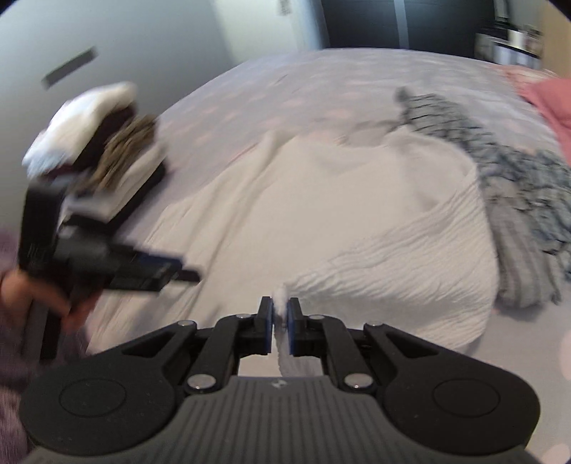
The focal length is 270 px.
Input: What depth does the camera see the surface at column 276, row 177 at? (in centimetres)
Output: 50.0 centimetres
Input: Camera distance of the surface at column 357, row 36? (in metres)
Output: 1.834 metres
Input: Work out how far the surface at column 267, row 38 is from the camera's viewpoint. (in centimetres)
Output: 210.5 centimetres
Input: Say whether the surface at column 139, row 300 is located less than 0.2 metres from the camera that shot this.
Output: no
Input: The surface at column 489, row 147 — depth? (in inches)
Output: 12.7 inches
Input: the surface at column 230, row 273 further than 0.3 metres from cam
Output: yes
